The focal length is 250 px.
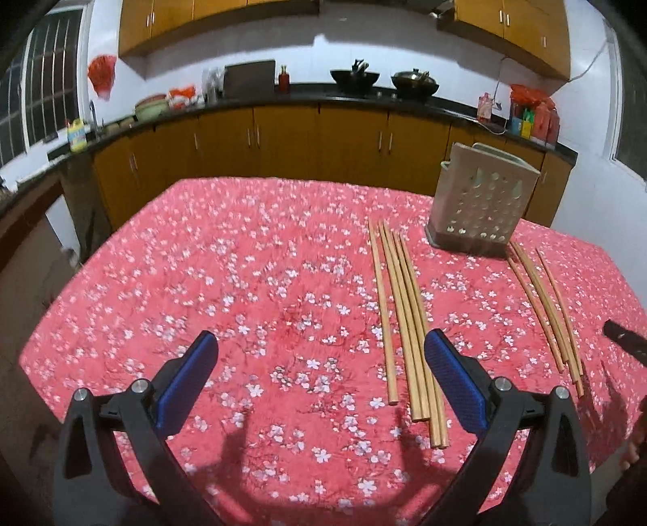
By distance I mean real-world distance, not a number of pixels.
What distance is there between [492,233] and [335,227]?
0.736 ft

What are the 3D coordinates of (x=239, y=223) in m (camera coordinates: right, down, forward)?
(-0.118, -0.057, 0.338)

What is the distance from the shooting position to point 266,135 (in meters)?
1.28

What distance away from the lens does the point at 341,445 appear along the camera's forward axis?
135 mm

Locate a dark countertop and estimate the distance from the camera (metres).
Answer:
(323,96), 1.165 metres

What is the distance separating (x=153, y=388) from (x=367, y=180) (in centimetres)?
149.1

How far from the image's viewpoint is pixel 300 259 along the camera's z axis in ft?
0.93

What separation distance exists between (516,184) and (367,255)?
0.22 m

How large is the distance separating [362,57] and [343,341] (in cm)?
194.3

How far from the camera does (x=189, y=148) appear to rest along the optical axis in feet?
4.35

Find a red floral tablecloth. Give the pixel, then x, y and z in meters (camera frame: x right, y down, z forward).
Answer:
(242, 283), at (-0.083, 0.020, 0.249)

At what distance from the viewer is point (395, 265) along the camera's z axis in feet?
0.90

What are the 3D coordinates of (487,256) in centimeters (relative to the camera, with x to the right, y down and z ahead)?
(23.9, -1.1, 30.3)

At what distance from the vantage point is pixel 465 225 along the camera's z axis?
0.28 meters

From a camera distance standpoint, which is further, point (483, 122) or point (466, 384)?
point (483, 122)

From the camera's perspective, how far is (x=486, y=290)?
0.25m

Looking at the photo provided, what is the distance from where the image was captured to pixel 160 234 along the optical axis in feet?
1.03

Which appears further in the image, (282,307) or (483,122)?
(483,122)

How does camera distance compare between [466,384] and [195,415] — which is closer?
[466,384]

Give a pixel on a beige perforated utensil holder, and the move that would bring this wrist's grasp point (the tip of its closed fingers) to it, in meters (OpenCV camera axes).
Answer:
(481, 202), offset (0.197, -0.112, 0.127)
